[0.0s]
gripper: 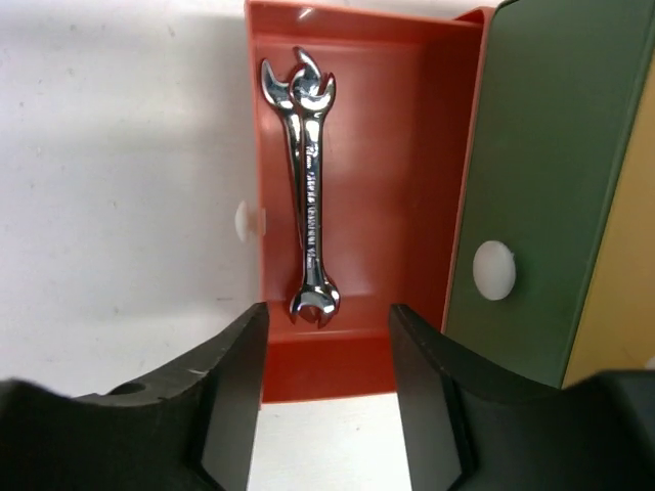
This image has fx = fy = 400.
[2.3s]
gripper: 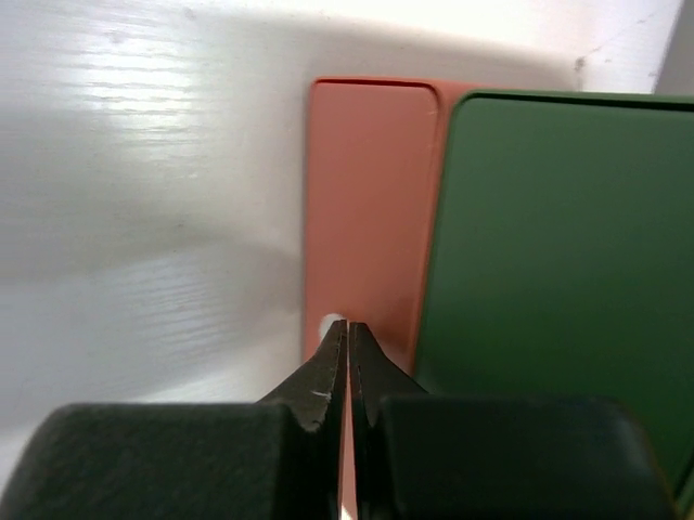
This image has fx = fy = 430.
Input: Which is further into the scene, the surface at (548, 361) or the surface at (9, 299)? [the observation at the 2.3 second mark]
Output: The surface at (9, 299).
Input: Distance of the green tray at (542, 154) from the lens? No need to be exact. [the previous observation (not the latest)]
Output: 128 millimetres.
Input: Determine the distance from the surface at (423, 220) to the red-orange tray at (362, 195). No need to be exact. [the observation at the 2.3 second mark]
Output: 28 millimetres.
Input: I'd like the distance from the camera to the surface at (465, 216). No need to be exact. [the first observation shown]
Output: 171 millimetres.
